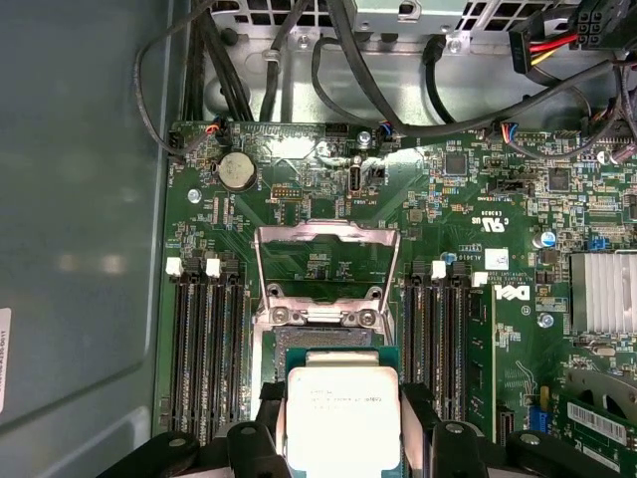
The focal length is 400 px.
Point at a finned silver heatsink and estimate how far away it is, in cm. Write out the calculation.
Position in the image: (604, 278)
Edge pixels: (604, 254), (604, 333)
Apparent size = 333 - 254 = 79 px
Real size: about 4.1 cm
Depth = focal length * real size / apparent size = 400 * 4.1 / 79 = 20.8 cm
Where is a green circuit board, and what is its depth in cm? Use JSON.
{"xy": [470, 203], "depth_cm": 22.0}
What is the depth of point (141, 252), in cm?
20.0
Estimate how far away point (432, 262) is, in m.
0.20
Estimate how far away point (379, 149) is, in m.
0.22
